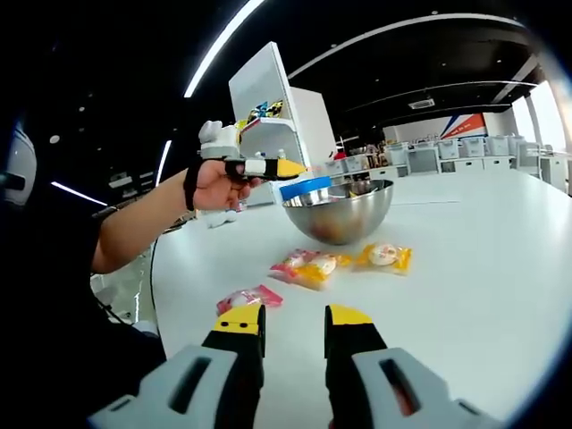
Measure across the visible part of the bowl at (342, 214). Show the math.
True size: about 14.9 cm
Edges: (294, 223), (389, 205)
Apparent size = sqrt((389 - 294)^2 + (223 - 205)^2) = 97 px
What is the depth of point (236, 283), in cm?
27.1
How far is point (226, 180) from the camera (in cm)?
32.6
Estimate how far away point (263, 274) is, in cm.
28.3
